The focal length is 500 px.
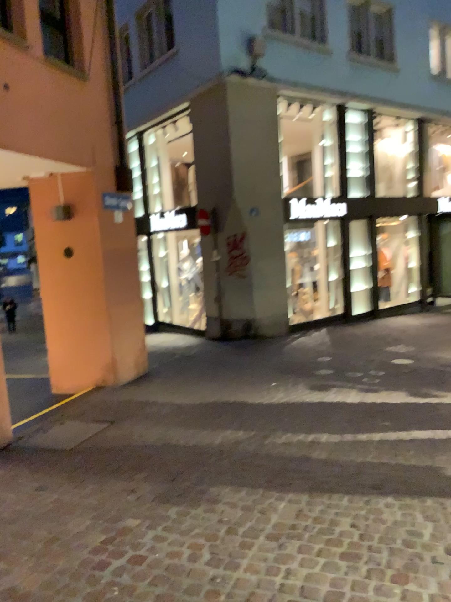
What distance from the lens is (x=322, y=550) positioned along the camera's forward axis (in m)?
2.56

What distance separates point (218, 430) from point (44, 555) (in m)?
2.14

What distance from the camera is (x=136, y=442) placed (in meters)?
4.29

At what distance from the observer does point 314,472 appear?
3.54m

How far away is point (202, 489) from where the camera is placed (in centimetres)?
335

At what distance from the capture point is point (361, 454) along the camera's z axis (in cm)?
385

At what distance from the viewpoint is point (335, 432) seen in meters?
4.35

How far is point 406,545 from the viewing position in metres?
2.57

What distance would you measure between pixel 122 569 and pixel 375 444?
2346mm

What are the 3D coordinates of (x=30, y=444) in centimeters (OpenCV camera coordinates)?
(-166, 128, 428)

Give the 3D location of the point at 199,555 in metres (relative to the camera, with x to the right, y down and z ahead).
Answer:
(-0.13, 1.33, 2.56)

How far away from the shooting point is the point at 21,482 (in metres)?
3.55

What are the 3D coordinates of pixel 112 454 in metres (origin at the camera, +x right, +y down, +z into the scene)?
(-0.90, 1.28, 4.03)

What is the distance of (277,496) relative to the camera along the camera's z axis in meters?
3.20
